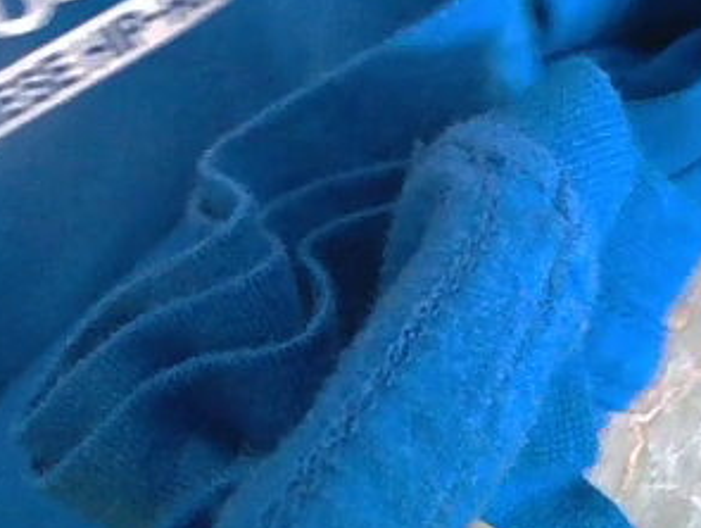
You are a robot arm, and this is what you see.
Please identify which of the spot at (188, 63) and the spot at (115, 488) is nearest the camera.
It's the spot at (115, 488).
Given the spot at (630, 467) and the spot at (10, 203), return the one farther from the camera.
The spot at (630, 467) lies farther out.
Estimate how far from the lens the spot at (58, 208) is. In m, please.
The camera is 0.206 m from the spot at (58, 208).
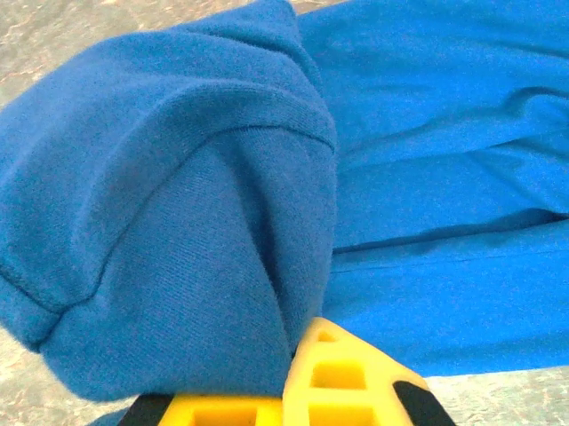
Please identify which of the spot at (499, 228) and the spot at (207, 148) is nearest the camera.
It's the spot at (207, 148).
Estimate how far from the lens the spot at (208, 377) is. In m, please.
The camera is 0.062 m from the spot at (208, 377).
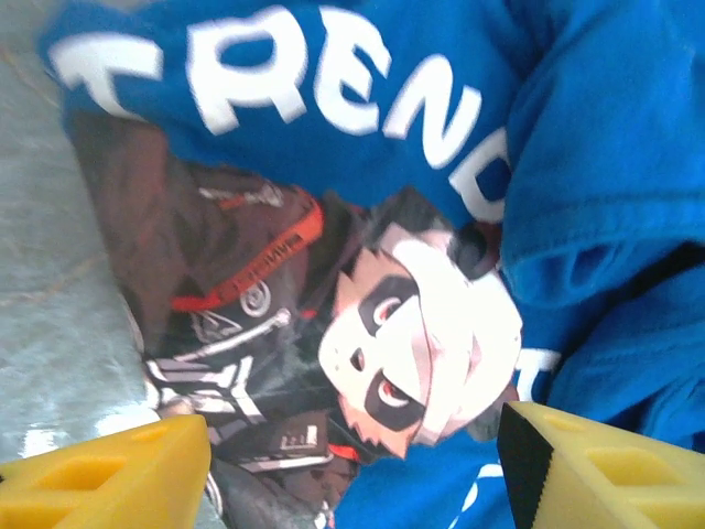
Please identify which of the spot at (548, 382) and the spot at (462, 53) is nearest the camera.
It's the spot at (462, 53).
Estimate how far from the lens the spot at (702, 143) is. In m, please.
The camera is 0.108 m from the spot at (702, 143).
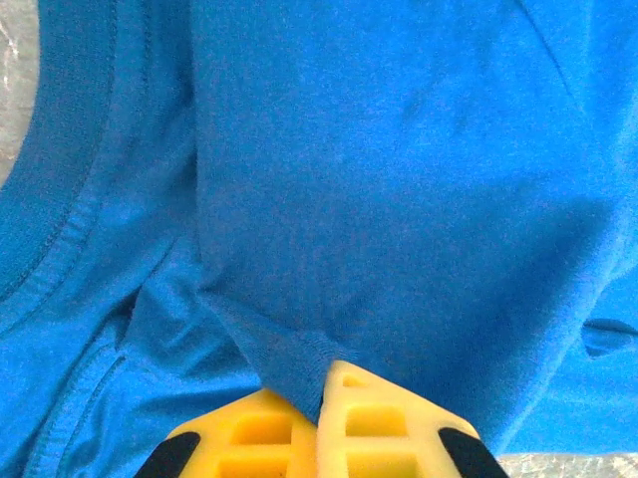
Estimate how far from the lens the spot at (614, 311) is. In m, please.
The camera is 0.199 m from the spot at (614, 311).
